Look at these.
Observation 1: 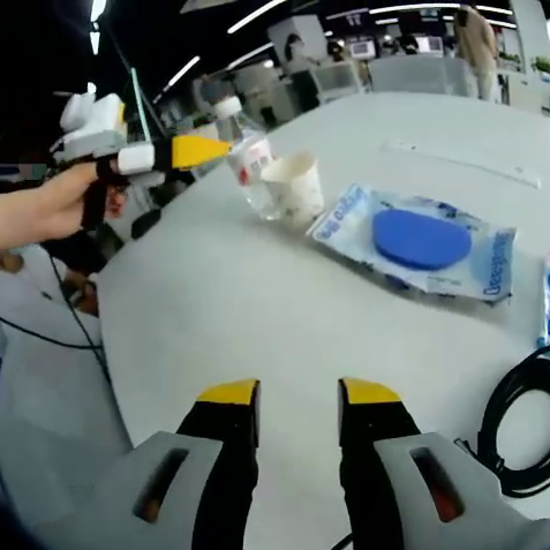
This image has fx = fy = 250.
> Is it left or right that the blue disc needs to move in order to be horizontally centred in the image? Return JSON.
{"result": "left"}
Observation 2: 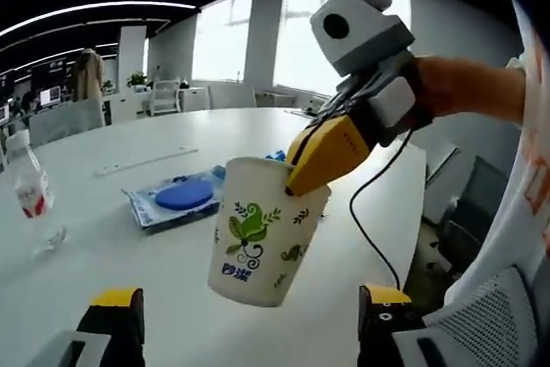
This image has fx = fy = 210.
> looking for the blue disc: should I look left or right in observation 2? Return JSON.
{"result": "left"}
